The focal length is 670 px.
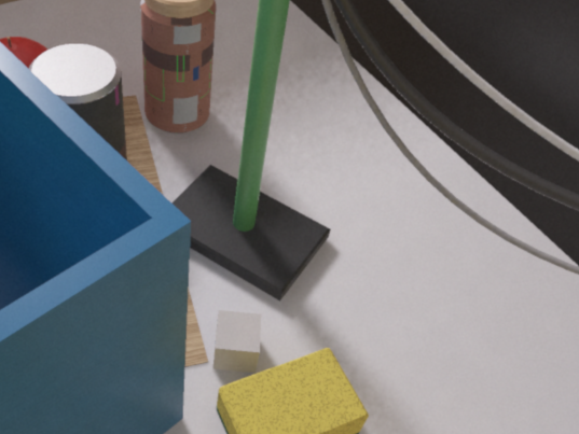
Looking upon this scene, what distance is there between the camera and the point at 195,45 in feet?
1.871

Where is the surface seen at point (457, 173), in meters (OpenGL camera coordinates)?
(0.161, 0.042, -0.664)

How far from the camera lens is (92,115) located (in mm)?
517

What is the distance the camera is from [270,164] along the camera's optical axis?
63.8cm

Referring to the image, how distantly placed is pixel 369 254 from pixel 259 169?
5.43 inches

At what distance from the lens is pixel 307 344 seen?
51.9cm

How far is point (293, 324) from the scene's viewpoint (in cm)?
52.8

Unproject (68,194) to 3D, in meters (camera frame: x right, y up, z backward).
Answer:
(-0.124, 0.013, -0.367)

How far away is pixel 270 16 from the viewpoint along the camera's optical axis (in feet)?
1.324

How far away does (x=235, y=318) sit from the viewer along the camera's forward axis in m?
0.487

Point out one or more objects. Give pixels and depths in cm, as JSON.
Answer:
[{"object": "block", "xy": [237, 341], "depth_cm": 47.5}, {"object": "sponge", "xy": [289, 413], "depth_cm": 44.5}, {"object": "jar", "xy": [178, 47], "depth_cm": 56.6}]

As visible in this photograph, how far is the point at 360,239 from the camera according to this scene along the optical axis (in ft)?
1.948
